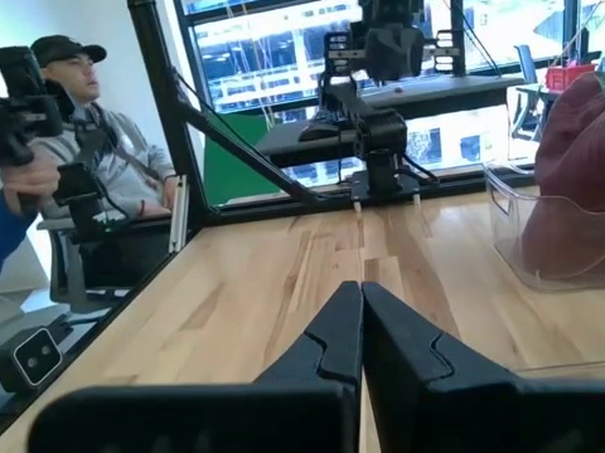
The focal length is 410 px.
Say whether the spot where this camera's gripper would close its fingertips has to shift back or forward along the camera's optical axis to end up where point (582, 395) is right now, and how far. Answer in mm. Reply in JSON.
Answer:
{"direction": "back", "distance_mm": 75}

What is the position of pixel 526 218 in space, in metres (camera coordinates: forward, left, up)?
(0.421, -0.238, 0.009)

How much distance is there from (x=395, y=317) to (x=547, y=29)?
3.933 metres

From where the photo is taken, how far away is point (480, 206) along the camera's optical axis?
0.663 meters

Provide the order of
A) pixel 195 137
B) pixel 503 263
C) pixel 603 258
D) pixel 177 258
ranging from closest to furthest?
pixel 603 258
pixel 503 263
pixel 177 258
pixel 195 137

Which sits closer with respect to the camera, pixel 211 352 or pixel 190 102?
pixel 211 352

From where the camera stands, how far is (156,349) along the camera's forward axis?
443 millimetres

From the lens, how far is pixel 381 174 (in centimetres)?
75.5

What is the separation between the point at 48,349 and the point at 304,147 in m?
0.962

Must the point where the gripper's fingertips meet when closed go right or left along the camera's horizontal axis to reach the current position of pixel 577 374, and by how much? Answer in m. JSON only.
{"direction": "right", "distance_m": 0.196}

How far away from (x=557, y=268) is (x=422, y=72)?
0.313 metres

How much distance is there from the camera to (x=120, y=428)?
36 mm

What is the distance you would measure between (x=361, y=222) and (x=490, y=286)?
0.947 feet

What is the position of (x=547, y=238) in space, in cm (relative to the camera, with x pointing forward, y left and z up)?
(40.9, -25.4, -1.2)

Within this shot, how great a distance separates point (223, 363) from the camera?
1.309ft

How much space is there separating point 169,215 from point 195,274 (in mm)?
362

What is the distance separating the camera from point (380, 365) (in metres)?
0.082

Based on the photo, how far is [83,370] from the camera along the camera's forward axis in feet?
1.408

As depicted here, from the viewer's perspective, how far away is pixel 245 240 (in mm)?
718

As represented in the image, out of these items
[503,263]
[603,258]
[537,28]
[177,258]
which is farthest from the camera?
[537,28]

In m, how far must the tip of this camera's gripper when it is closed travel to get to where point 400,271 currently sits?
0.419

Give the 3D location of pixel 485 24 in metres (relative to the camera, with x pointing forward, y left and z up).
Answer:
(3.168, -1.464, 1.615)

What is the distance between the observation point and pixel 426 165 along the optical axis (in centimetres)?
85.8

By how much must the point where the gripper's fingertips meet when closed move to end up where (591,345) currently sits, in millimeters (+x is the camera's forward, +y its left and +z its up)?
(218, -225, -81)

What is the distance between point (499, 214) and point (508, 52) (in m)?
3.409

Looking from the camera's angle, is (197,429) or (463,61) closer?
(197,429)
